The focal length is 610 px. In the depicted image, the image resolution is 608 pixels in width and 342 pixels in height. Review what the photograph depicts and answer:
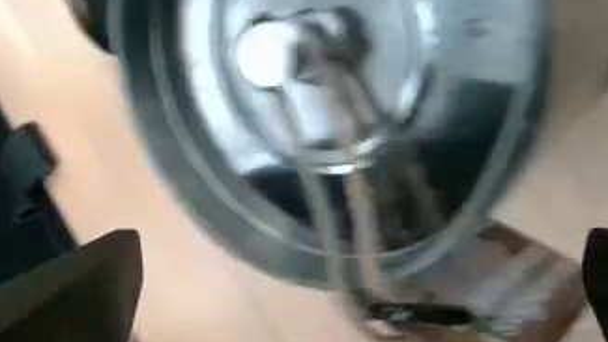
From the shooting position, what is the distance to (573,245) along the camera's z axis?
178 mm

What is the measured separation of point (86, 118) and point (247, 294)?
110mm

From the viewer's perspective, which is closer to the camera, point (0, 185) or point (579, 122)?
point (579, 122)

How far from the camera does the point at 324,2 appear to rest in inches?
3.77

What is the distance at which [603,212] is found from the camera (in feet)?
0.557

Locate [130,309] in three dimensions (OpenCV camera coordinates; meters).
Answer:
(-0.030, 0.023, 0.104)

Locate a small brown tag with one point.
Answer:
(485, 303)

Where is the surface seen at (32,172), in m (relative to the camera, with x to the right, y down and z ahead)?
(-0.132, 0.001, 0.296)

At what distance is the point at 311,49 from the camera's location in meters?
0.094

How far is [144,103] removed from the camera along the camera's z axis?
0.114m

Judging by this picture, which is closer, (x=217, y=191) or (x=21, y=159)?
(x=217, y=191)

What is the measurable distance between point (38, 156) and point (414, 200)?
24.3cm

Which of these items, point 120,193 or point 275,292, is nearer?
point 275,292

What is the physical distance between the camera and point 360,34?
9.4cm

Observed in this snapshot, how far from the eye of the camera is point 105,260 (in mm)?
93

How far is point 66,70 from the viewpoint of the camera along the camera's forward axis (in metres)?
0.277

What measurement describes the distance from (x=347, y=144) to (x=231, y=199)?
0.028 metres

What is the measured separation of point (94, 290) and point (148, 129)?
0.120 feet
